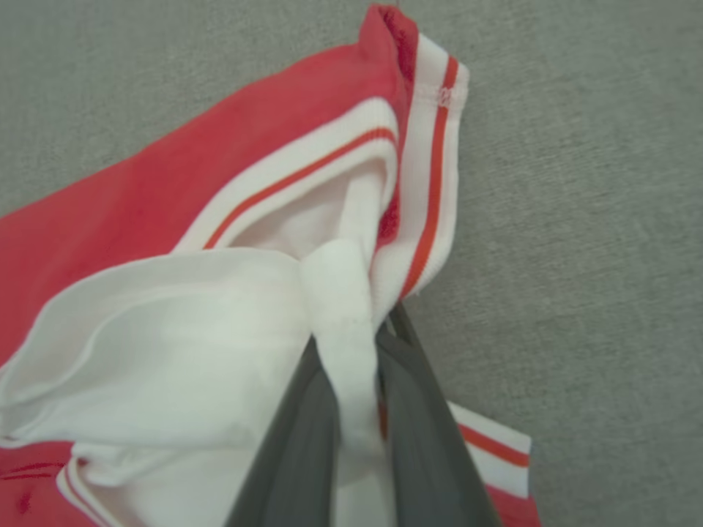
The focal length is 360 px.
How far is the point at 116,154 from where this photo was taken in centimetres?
15.2

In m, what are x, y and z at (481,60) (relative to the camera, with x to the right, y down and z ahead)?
(0.050, -0.078, 0.136)

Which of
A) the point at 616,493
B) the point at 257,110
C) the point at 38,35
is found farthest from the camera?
the point at 38,35

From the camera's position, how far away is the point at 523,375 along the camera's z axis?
114 mm

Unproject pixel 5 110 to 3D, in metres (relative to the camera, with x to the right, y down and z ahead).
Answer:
(-0.173, -0.077, 0.170)

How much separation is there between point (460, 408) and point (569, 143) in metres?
0.098

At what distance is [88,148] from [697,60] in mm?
245

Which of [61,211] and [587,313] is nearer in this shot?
[587,313]

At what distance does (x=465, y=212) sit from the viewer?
0.411 ft

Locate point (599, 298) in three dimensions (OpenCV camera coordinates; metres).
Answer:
(0.079, 0.011, 0.115)

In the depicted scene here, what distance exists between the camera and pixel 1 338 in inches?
5.57

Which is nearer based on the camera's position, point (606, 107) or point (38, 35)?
point (606, 107)

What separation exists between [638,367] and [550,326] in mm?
28

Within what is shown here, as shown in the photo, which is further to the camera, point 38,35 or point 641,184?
point 38,35

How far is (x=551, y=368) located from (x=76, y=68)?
0.241 m

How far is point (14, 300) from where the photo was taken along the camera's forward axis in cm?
14.4

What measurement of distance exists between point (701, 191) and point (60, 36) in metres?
0.288

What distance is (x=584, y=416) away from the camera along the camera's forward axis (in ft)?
0.362

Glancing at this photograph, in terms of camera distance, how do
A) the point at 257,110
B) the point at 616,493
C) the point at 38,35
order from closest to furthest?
the point at 616,493 → the point at 257,110 → the point at 38,35

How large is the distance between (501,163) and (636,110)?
0.168ft

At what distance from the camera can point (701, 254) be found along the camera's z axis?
11.3 cm

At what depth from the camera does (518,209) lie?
0.405 feet

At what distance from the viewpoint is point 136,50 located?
0.163 meters
